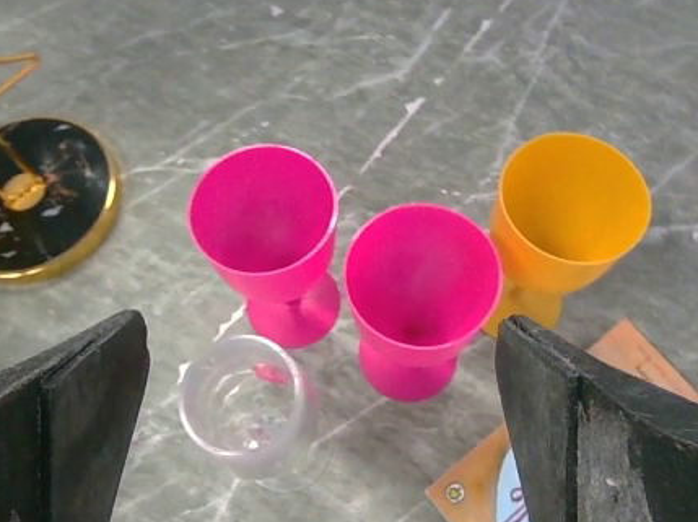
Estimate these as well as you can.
To keep clear of the pink cup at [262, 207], should the operator jog the gripper to the right or left, as seen in the camera image? -> right
The brown coaster at [461, 495] would end up on which side, left or right, if the picture were turned through 360°? -> right
Hit the brown coaster at [461, 495] sideways toward the nearest side edge of the frame. Which way is that, right or left? -> right
